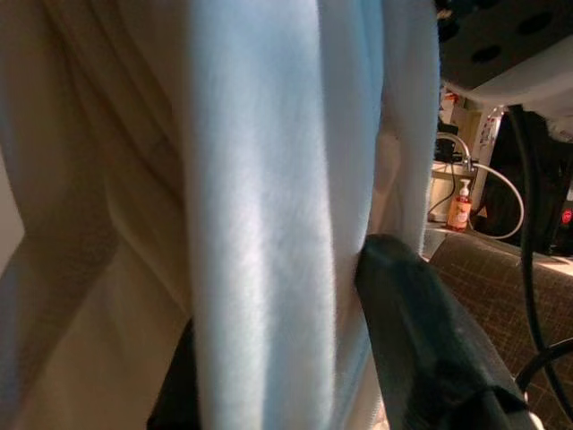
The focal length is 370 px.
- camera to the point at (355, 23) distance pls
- 7.1 centimeters.
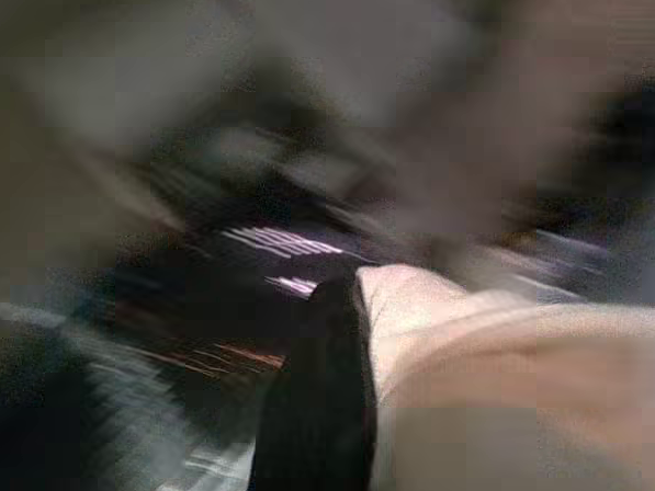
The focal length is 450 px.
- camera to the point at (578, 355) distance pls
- 6.2 centimeters.
